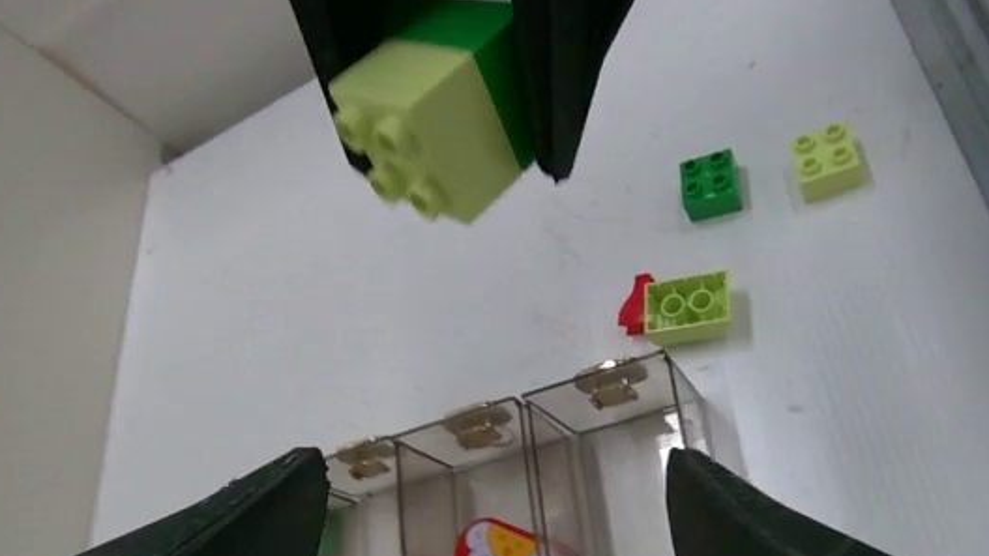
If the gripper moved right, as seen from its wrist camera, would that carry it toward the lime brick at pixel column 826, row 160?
yes

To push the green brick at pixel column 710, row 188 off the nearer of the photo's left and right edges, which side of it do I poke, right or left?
left

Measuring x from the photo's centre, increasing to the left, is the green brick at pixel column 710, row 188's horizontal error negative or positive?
negative

